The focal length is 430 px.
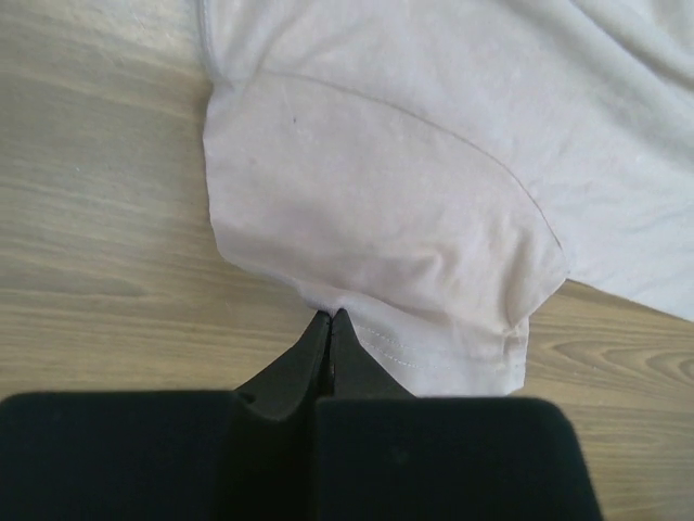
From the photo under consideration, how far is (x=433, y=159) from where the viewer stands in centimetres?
20.8

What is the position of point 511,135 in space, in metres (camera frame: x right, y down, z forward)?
(0.080, -0.065, 0.209)

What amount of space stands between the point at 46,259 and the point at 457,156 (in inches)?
7.55

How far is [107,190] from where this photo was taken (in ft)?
0.571

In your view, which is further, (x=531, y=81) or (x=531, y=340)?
(x=531, y=340)

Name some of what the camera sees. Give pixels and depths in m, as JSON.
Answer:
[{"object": "cloth", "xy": [380, 185], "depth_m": 0.209}]

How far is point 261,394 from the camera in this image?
0.077 meters

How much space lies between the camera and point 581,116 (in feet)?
0.705

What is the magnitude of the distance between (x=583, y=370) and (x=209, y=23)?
304mm

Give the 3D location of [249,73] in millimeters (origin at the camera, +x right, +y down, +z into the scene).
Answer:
(-40, -77, 170)

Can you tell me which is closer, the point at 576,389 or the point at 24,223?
the point at 24,223

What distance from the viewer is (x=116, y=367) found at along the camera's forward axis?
0.207 m

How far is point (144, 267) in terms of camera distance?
0.626 feet

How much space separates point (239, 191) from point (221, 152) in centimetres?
1.8

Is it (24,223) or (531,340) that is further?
(531,340)

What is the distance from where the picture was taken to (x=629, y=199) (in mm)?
244

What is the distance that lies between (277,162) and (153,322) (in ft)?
0.318

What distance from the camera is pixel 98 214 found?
0.177 m
